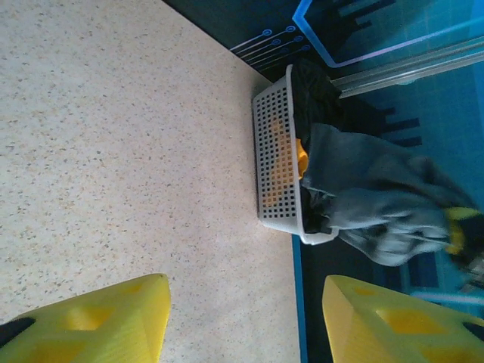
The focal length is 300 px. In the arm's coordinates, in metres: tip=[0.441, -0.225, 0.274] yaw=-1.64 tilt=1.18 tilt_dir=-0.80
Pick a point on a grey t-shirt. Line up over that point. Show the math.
Grey t-shirt: at (378, 203)
Spot straight below the gripper: left of the image
Error right in the image ≈ 0.408 m
Error up in the image ≈ 0.102 m
Image right, in the arm's axes = (cos(yaw), sin(yaw)) = (cos(-1.64), sin(-1.64)) = (-0.069, -0.998)
Image up, in the arm's axes = (-sin(yaw), cos(yaw)) = (0.998, -0.069)
Move = error right × image right + error up × image up = 0.408 × (-0.069, -0.998) + 0.102 × (0.998, -0.069) = (0.074, -0.414) m
New position = tip + move = (0.441, -0.225) + (0.074, -0.414) = (0.515, -0.639) m
Length of the move = √(0.074² + (-0.414)²) = 0.421 m
Lined up before the move (within 0.02 m)? 0.421 ≥ 0.02, so no
